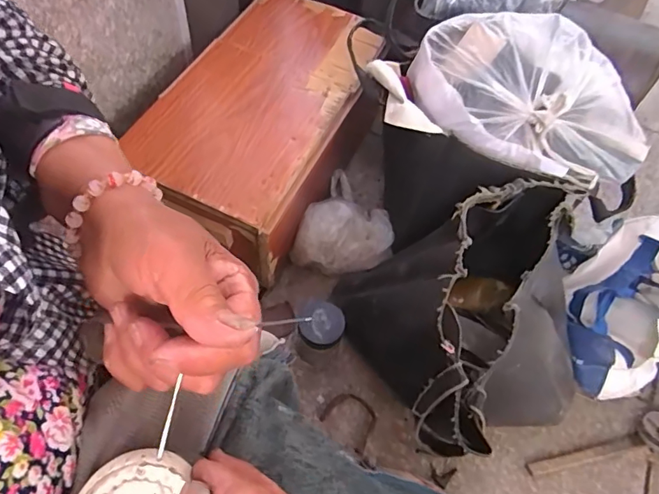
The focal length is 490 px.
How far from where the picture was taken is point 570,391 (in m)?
0.667

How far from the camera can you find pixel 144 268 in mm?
210

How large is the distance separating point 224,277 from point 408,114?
0.455 m

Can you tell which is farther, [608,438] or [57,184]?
[608,438]

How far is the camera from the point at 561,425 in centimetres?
69.7

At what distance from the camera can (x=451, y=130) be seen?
0.634m

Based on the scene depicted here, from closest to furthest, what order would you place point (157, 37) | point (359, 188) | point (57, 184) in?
point (57, 184), point (157, 37), point (359, 188)

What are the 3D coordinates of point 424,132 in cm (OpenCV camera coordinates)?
(11.9, -14.4, 62.1)

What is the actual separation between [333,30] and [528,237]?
1.503 ft

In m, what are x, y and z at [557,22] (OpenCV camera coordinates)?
(0.288, -0.284, 0.636)

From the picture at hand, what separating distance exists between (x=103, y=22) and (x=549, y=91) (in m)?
0.572

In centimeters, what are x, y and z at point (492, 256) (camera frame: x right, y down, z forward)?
(23.6, 1.4, 71.8)

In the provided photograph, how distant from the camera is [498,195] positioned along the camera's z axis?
575 mm

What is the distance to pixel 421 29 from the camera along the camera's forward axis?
0.733m

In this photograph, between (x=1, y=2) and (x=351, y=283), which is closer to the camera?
(x=1, y=2)

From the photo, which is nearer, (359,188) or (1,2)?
(1,2)

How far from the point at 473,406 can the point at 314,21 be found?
65.9cm

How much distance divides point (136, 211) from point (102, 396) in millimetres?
102

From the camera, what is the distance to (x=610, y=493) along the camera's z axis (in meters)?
0.655

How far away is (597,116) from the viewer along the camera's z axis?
0.646 metres

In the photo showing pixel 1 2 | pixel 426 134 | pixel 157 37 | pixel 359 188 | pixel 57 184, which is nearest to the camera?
pixel 57 184

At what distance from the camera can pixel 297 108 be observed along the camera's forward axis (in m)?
0.703

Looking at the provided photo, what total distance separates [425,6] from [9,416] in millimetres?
754
